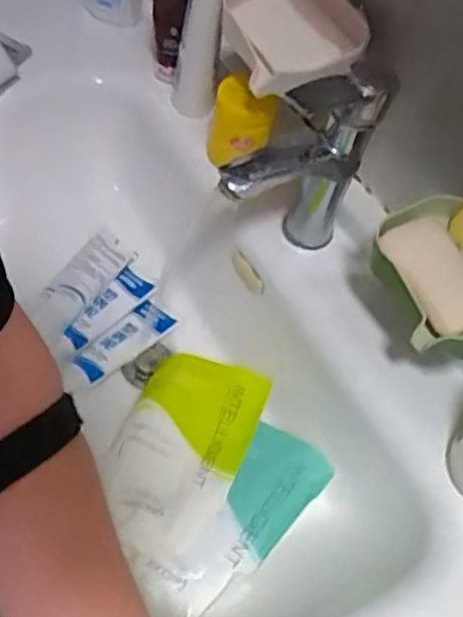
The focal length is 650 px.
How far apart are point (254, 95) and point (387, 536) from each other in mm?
412

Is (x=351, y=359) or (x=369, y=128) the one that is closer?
(x=369, y=128)

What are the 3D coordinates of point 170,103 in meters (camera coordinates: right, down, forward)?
(-0.071, -0.229, 0.737)

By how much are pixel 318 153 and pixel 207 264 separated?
0.636ft

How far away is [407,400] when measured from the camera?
60.1cm

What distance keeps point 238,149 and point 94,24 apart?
26.6 centimetres

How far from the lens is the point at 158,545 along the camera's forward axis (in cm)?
56.8

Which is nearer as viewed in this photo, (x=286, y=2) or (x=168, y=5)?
(x=286, y=2)

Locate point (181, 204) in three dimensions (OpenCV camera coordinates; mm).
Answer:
(-58, -115, 730)

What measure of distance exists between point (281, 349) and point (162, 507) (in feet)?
0.630

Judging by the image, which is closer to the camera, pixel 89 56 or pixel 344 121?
pixel 344 121

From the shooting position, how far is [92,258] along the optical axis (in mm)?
713

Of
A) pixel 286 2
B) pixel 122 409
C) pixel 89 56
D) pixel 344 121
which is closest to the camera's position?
pixel 344 121

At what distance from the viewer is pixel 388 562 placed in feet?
1.929

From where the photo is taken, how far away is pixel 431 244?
546 mm

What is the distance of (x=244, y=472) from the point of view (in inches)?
23.47

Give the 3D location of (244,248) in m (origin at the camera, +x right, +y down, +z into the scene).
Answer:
(0.009, -0.060, 0.673)

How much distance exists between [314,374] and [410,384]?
8.6cm

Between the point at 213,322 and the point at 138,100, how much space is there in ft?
0.886

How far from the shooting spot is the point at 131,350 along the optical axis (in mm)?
691

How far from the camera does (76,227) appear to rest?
78.5 cm

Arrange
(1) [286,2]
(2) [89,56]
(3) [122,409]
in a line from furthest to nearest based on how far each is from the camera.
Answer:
(2) [89,56] > (3) [122,409] > (1) [286,2]

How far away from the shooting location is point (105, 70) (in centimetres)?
75.3
